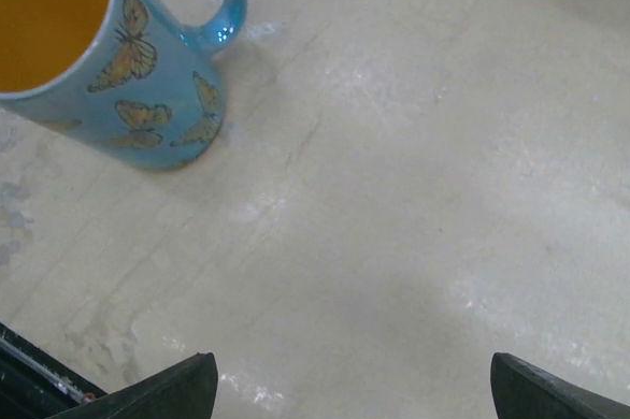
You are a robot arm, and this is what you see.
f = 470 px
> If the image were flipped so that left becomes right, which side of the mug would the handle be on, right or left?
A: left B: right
A
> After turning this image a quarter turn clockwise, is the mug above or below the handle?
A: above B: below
A
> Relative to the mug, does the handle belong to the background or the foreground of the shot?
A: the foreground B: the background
B
